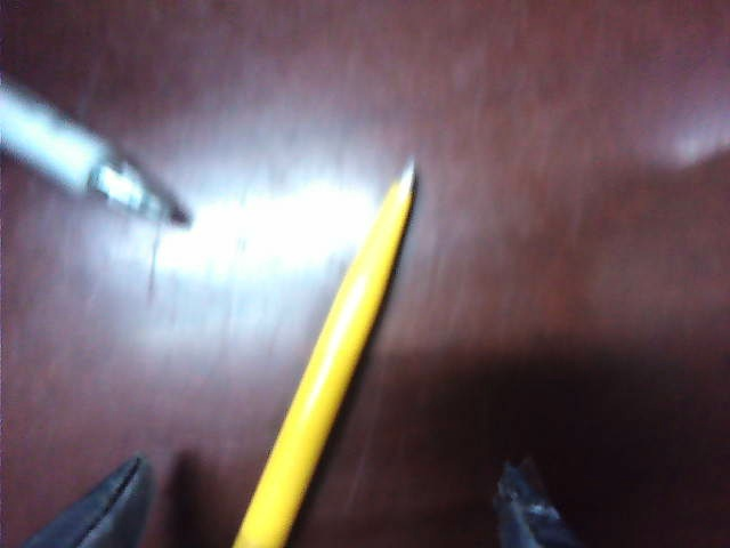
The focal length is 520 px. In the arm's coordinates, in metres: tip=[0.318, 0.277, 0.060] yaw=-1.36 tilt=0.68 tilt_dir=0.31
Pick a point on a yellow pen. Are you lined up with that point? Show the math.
Yellow pen: at (331, 365)
Going straight down, the gripper lands at: (334, 458)
Gap right in the image ≈ 0.000 m
Gap up in the image ≈ 0.019 m
Image right, in the arm's axes = (cos(yaw), sin(yaw)) = (cos(-1.36), sin(-1.36)) = (0.209, -0.978)
Image up, in the arm's axes = (-sin(yaw), cos(yaw)) = (0.978, 0.209)
Move = gap right * image right + gap up * image up = 0.000 * (0.209, -0.978) + 0.019 * (0.978, 0.209) = (0.019, 0.004) m
Target = tip + move = (0.318, 0.277) + (0.019, 0.004) = (0.337, 0.281) m
Distance to move = sqrt(0.019^2 + 0.004^2) = 0.019 m
Lined up (within 0.02 m)? 0.019 < 0.02, so yes
